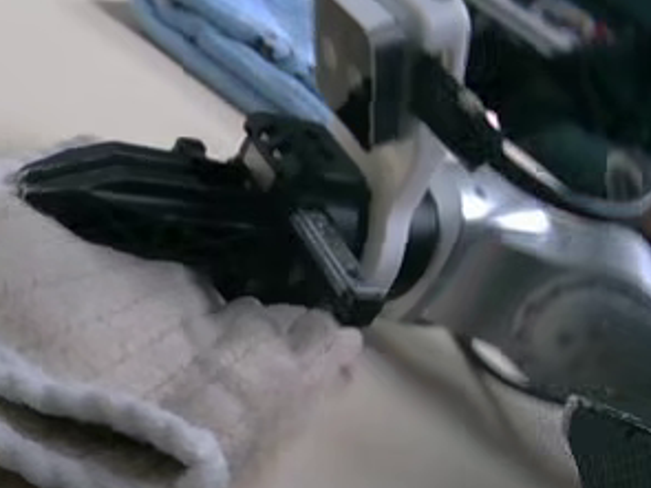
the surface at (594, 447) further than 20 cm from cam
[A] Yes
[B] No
B
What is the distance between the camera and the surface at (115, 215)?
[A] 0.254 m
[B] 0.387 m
A
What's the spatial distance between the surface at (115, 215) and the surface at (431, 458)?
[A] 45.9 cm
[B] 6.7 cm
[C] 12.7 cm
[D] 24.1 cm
C
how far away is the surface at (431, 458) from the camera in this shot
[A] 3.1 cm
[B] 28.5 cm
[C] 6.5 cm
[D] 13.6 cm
B
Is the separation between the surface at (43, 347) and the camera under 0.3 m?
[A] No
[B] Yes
B
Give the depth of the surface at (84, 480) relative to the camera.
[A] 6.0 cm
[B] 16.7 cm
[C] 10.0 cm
B
